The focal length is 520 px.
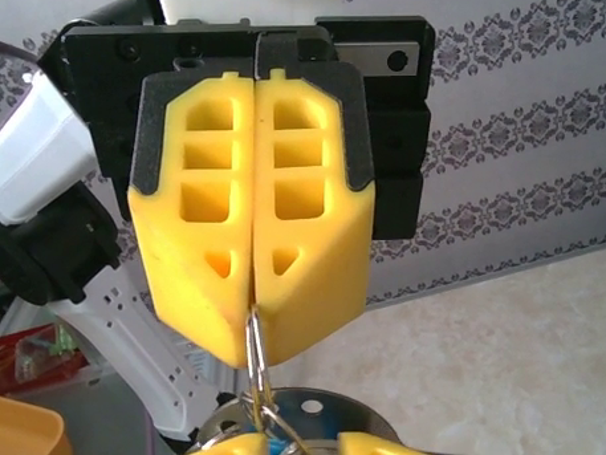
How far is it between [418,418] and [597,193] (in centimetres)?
48.2

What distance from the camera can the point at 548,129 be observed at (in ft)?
2.538

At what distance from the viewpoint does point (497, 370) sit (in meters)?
0.670

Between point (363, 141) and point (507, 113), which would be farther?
point (507, 113)

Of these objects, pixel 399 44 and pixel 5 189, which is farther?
pixel 5 189

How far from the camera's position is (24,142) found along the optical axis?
0.343m

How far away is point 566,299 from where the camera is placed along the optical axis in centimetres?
74.1

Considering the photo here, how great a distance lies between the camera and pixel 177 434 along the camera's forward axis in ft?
1.697

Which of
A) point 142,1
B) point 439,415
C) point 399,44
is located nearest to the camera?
point 399,44

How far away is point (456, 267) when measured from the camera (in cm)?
89.0

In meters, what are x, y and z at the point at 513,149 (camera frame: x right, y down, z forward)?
(0.315, -0.116, 0.786)

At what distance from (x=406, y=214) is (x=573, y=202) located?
78.0cm

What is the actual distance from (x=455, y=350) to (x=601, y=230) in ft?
1.220

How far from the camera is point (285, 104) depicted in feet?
0.400

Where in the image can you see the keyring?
(256,364)

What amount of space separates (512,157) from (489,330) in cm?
26.4

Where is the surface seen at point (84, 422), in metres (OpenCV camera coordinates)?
(-0.340, 0.303, 0.787)

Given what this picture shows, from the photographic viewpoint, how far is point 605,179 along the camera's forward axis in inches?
32.52
